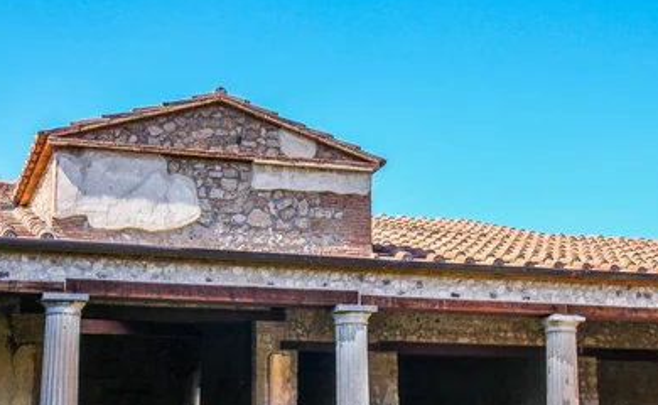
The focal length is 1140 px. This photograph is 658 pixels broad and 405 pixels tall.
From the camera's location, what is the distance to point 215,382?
15205mm

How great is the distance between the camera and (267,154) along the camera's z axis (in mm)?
12319

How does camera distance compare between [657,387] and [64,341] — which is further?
[657,387]

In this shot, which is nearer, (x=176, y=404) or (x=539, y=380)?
(x=539, y=380)

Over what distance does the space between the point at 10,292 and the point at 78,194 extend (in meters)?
1.32

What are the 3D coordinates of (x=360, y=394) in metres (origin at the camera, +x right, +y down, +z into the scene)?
(0.32, 1.99, 11.79)

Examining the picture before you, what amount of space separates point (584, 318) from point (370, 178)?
2.84 m

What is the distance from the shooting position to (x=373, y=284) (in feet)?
39.5

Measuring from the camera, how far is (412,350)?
14.0 meters

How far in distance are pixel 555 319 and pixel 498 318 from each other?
1858 mm

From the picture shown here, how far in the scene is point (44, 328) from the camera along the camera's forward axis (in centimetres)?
1179

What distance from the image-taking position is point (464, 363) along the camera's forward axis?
16827 millimetres

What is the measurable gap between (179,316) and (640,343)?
6184 millimetres

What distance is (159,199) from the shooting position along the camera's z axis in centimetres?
1174

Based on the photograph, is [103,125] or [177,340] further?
[177,340]

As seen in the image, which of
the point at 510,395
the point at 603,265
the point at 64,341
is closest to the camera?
the point at 64,341

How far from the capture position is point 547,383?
12643 mm

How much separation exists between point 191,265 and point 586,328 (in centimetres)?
585

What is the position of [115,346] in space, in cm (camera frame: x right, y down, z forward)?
(-321, 217, 1708)

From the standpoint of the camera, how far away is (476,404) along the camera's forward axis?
16.4 metres

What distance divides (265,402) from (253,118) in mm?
3350

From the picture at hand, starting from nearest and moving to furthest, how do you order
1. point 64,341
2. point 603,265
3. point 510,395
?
point 64,341, point 603,265, point 510,395

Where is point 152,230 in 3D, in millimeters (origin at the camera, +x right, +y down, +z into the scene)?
(-1789, 283, 11578)
